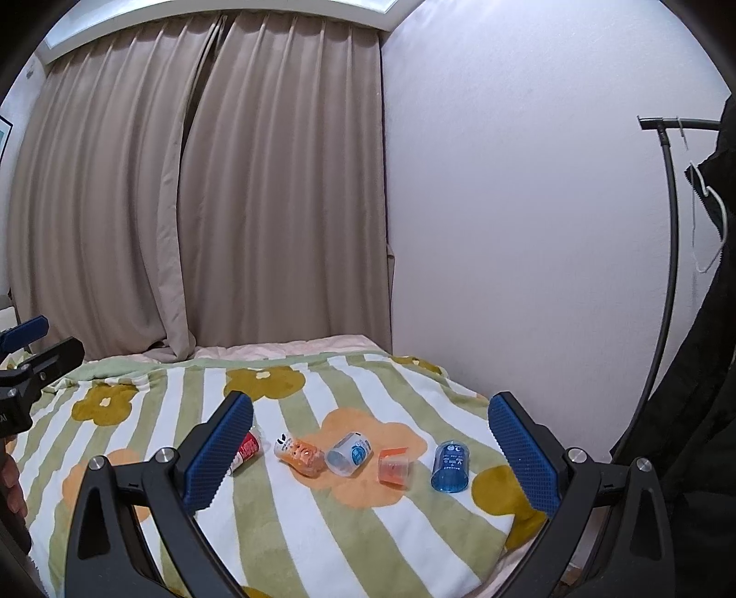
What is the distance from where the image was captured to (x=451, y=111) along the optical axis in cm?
72.7

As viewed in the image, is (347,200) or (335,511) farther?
(347,200)

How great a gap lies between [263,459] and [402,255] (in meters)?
0.879

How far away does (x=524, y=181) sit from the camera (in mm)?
564

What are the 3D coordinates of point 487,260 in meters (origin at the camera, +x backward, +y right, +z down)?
(-0.720, 0.334, -0.142)

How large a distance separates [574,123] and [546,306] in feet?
1.463

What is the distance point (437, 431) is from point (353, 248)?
2.722ft

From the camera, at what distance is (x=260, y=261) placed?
1064mm

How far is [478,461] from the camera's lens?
0.427m

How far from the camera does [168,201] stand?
2.529 ft

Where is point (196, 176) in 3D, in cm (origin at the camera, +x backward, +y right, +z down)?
(-90.3, -69.3, -55.0)

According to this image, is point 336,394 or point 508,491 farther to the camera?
point 336,394

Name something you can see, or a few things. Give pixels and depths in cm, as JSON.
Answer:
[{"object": "blue translucent cup", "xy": [451, 467], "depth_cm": 37.7}, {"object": "small orange cup", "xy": [393, 466], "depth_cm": 39.3}]

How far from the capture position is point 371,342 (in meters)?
1.165

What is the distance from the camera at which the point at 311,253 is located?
112.7 centimetres

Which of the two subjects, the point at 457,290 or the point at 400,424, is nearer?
the point at 400,424

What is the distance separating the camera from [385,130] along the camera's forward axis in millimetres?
1086

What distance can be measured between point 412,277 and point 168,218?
938 mm
